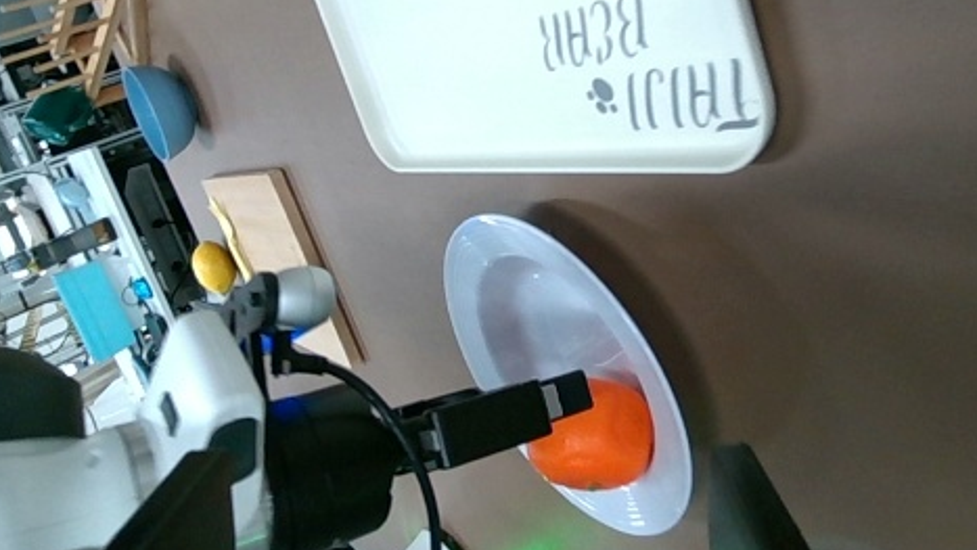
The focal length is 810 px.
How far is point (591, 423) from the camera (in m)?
0.460
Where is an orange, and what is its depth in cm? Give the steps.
Location: (597, 450)
Endpoints: (573, 416), (637, 476)
Span in the image = √((637 - 573)² + (476 - 416)²) = 88 px
Real span ≈ 5.1 cm
Distance = focal length · real span / span in the image = 810 · 5.1 / 88 = 46.9 cm
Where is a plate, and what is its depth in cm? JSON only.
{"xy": [532, 314], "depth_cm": 53.6}
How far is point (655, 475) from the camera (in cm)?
46.3
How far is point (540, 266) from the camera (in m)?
0.496
